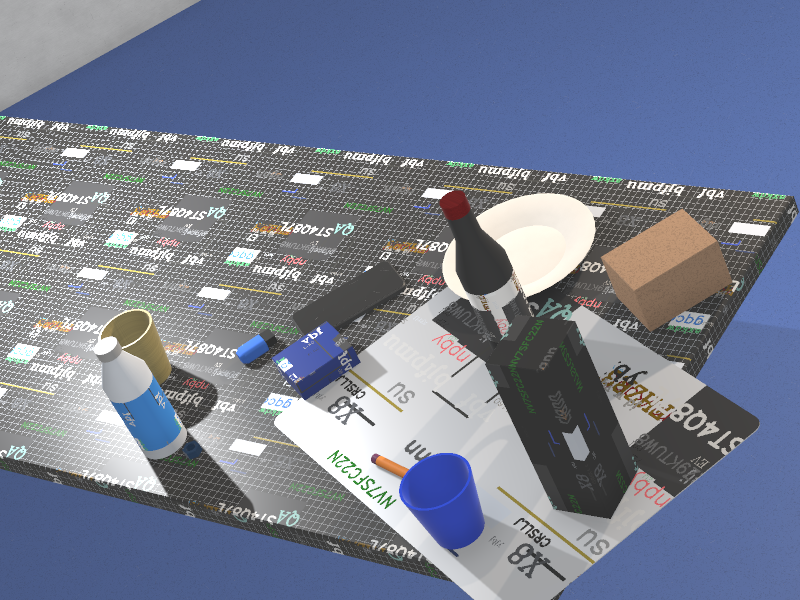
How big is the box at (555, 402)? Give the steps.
Actual size ≈ 23.7 cm
Endpoints: (518, 315), (605, 517)
Apparent size = √((605 − 518)² + (517 − 315)²) = 220 px
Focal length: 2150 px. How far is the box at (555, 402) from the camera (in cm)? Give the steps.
Distance = focal length × actual size / apparent size = 2150 × 23.7 / 220 = 231.6 cm
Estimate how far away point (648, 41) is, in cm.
413.3
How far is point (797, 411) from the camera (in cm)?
326.1
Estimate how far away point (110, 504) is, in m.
3.695
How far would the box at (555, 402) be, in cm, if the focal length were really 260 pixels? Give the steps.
Distance = focal length × actual size / apparent size = 260 × 23.7 / 220 = 28.0 cm
